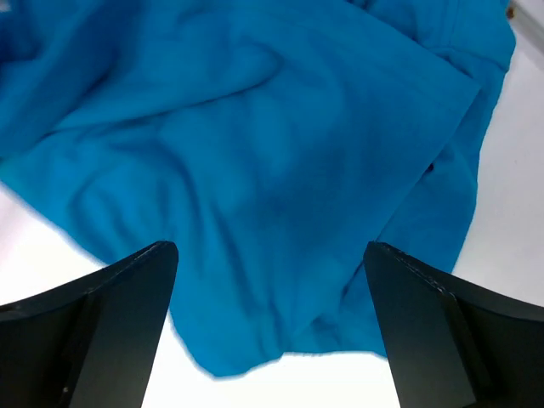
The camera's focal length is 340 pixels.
[request] How far apart are the jaw tips and the cloth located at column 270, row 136?
[reply] About 6 cm.
